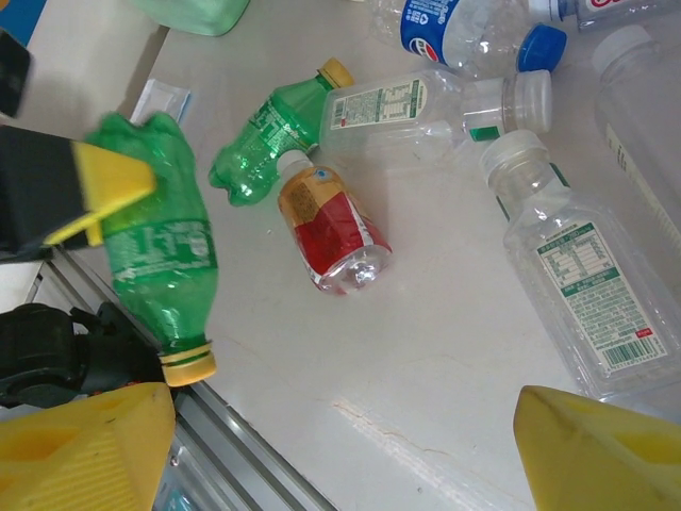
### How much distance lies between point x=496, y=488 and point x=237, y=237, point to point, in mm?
316

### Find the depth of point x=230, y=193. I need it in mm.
398

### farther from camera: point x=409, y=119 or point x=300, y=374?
point x=300, y=374

